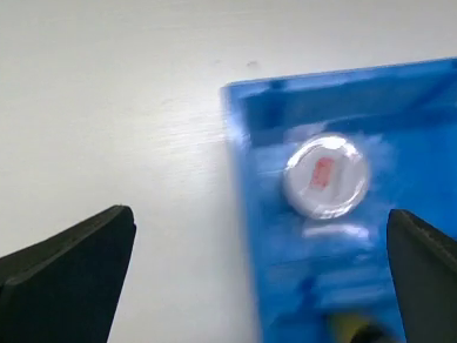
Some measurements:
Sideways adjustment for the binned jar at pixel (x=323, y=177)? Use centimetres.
4.1 cm right
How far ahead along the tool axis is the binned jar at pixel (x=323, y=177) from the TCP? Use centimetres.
12.7 cm
